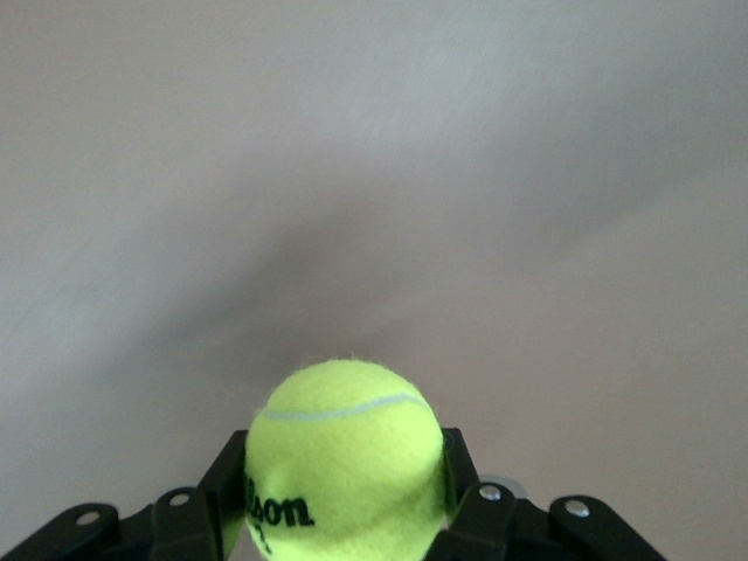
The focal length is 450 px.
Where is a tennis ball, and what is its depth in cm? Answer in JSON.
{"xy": [344, 468], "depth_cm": 11.1}
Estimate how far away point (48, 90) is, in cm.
26.9
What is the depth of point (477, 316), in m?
0.32
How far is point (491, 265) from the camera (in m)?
0.31
